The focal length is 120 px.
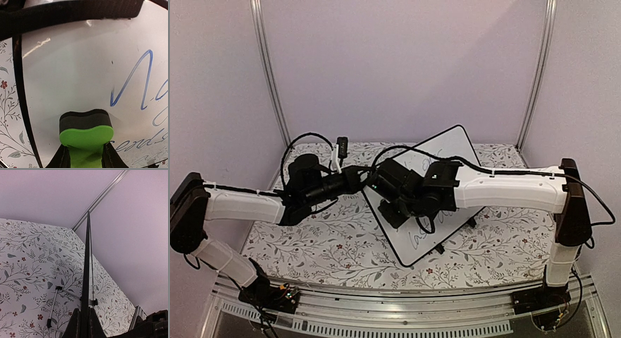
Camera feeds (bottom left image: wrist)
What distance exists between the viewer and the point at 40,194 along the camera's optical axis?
0.482 meters

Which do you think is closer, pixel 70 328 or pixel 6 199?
pixel 70 328

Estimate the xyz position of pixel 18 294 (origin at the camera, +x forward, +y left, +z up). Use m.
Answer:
(0.274, 0.174, -0.109)

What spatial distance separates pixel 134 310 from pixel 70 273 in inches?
18.47

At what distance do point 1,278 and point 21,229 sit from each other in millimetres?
266

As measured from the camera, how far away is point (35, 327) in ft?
0.793

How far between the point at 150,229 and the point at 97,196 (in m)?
0.426

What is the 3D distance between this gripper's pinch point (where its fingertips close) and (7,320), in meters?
0.231

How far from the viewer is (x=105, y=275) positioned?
69.5cm

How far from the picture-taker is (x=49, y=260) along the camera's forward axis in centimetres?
46.1

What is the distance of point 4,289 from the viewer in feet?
0.831

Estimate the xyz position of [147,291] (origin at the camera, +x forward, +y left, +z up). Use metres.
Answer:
(0.655, -0.397, -0.235)

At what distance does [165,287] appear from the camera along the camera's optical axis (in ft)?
1.946

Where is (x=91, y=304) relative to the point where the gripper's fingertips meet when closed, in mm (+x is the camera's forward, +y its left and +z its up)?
(343, -31, -145)

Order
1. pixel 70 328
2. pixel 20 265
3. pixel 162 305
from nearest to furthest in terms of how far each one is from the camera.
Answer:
pixel 70 328, pixel 20 265, pixel 162 305

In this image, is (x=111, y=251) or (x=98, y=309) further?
(x=111, y=251)

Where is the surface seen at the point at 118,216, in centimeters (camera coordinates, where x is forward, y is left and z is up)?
(73.6, -22.9, 24.4)

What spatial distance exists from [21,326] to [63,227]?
26.03 inches

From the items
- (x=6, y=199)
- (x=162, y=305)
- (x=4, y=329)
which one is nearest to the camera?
(x=4, y=329)

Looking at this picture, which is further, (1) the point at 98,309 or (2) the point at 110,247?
(2) the point at 110,247

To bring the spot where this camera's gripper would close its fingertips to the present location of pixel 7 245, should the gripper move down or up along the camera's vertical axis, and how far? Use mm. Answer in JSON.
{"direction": "up", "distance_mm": 80}

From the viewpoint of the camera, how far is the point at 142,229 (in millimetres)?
661

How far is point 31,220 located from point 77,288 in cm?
41.8

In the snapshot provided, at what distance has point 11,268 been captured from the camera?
1.025ft

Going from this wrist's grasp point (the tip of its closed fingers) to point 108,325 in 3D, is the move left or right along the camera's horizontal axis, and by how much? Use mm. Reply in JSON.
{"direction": "right", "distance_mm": 94}

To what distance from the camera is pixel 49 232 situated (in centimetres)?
61.0

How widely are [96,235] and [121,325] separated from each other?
1.946ft
